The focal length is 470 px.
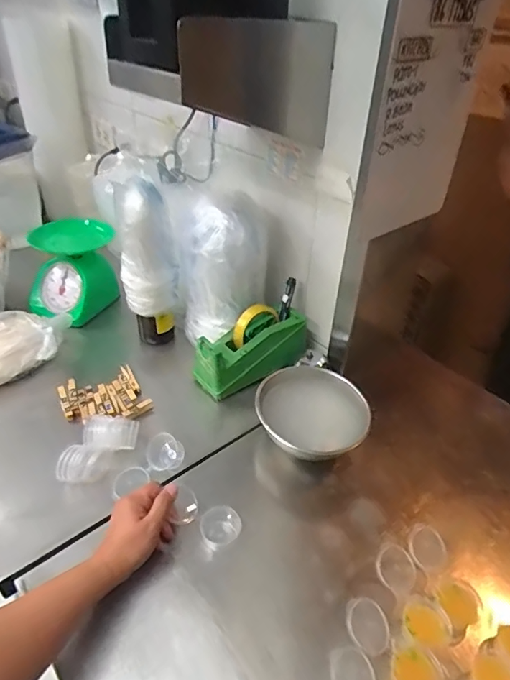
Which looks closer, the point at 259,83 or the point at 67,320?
the point at 259,83

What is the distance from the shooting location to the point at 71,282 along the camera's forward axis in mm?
1020

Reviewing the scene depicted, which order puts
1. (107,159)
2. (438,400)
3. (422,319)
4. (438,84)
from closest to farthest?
(438,84) < (438,400) < (107,159) < (422,319)

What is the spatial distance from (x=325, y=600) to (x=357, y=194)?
21.51 inches

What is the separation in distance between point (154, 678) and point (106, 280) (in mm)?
761

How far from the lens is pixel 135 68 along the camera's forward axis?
54.7 centimetres

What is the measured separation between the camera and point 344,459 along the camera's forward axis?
2.383ft

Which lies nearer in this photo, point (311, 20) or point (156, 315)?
point (311, 20)

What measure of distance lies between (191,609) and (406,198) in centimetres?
61.8

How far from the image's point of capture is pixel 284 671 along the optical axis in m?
0.485

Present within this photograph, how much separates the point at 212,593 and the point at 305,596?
4.35 inches

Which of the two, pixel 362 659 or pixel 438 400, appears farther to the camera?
pixel 438 400

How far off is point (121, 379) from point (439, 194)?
61.6 cm

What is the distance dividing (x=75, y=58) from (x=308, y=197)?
1.052m

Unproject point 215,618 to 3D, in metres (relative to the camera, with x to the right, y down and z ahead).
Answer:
(-0.043, 0.306, 0.512)

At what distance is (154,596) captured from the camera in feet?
1.717

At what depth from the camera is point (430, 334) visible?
2035 mm

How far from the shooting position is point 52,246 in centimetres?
94.7

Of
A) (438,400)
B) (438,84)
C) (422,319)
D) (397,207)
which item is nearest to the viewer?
(438,84)

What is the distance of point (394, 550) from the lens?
1.865 ft

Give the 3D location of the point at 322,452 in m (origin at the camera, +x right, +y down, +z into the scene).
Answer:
(0.094, 0.156, 0.645)

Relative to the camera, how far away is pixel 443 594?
1.794 feet

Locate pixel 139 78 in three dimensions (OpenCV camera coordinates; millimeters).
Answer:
(-137, -311, 555)
